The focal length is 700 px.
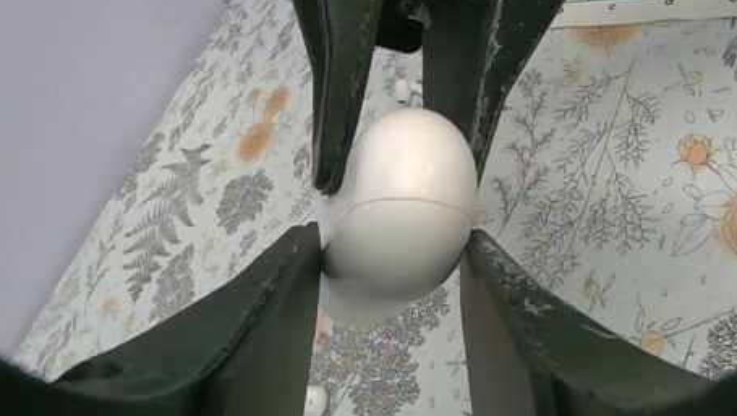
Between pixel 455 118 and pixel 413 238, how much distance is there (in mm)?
43

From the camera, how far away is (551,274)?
376mm

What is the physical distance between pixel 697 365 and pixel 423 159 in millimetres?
241

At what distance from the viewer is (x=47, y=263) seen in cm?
70.3

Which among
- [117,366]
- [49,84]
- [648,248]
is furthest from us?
[49,84]

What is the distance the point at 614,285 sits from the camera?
0.35 metres

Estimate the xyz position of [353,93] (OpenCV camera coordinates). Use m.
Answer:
(-0.003, -0.024, 0.147)

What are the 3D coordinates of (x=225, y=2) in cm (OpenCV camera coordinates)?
(-15.9, -23.0, 77.1)

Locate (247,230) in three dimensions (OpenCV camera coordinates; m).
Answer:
(-0.095, 0.017, 0.558)

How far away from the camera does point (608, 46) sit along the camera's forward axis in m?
0.42

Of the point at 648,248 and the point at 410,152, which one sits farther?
the point at 648,248

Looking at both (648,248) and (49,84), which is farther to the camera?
(49,84)

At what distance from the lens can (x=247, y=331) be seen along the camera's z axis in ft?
0.30

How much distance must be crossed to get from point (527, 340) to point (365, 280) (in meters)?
0.05

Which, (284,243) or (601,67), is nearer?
(284,243)

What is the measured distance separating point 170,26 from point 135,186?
0.17m

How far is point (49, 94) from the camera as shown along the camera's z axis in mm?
667

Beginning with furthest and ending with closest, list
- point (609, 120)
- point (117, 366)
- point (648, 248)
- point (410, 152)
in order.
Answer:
1. point (609, 120)
2. point (648, 248)
3. point (410, 152)
4. point (117, 366)

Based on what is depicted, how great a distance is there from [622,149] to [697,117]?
0.139 ft

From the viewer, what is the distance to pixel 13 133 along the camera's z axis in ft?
2.15

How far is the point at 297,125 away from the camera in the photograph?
58.3 centimetres

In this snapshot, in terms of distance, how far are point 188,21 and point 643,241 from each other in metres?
0.56

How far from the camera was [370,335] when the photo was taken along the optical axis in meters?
0.43
